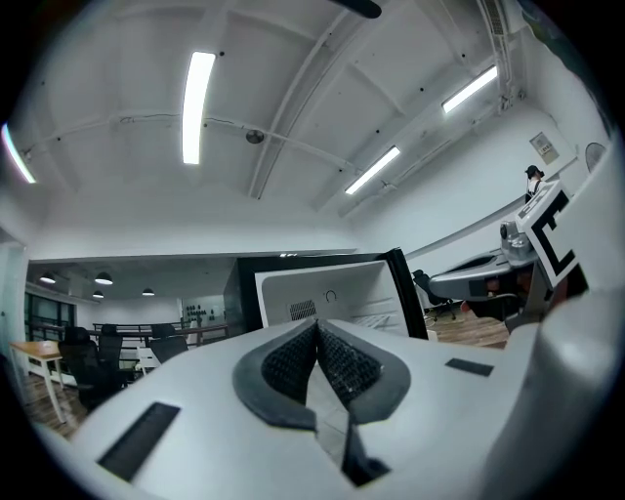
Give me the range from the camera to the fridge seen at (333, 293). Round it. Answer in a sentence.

In this image, the depth of the fridge seen at (333, 293) is roughly 51 cm.

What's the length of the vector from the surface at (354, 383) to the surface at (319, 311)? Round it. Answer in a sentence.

The distance separating the surface at (354, 383) and the surface at (319, 311) is roughly 40 cm.

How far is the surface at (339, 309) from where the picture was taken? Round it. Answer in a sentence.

The z-distance from the camera to the surface at (339, 309) is 50 cm.

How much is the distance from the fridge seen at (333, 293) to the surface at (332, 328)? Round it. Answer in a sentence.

Going straight from the fridge seen at (333, 293) to the surface at (332, 328) covers 43 cm.

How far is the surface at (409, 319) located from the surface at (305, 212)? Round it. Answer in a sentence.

The Euclidean distance from the surface at (409, 319) to the surface at (305, 212) measures 338 cm.

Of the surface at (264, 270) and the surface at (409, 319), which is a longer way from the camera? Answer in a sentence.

Looking at the surface at (264, 270) and the surface at (409, 319), the one further back is the surface at (409, 319).

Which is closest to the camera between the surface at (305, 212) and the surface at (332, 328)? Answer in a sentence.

Comparing how far the surface at (305, 212) and the surface at (332, 328) are from the camera, the nearer is the surface at (332, 328).

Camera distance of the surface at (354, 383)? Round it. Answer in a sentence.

The surface at (354, 383) lies at roughly 6 cm from the camera.

